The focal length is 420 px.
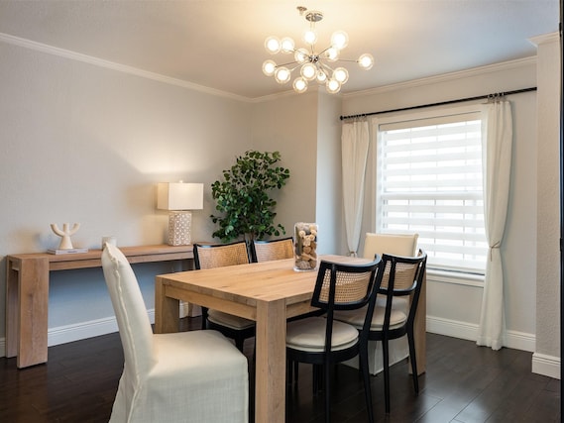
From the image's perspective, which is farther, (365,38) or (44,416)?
(365,38)

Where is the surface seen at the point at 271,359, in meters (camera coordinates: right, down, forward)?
(-0.05, 0.68, 1.91)

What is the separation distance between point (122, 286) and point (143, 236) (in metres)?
2.52

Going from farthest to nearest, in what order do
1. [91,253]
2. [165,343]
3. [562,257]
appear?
[91,253], [165,343], [562,257]

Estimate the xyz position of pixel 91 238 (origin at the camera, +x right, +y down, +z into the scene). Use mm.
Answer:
(-1737, 244, 3833)

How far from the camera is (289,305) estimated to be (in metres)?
2.07

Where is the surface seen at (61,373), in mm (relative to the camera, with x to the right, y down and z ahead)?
(-1564, 1156, 2988)

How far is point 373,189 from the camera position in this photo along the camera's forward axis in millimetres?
4644

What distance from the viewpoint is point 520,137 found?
12.0 ft

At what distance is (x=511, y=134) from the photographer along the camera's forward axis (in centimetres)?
366

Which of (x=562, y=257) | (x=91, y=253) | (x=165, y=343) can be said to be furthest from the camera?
(x=91, y=253)

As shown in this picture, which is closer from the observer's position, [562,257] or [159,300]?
[562,257]

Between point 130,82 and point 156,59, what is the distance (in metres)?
0.47

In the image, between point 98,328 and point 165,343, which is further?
point 98,328

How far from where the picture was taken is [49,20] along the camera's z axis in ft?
9.79

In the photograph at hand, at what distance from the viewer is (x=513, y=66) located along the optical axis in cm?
372

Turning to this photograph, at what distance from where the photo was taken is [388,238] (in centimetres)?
347

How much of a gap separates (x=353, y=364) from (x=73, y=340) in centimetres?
245

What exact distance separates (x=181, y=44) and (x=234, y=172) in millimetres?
1732

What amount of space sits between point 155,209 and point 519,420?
11.5 ft

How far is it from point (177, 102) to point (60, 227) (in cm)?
177

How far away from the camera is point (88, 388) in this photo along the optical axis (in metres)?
2.74

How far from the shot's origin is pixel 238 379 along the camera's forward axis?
204 cm
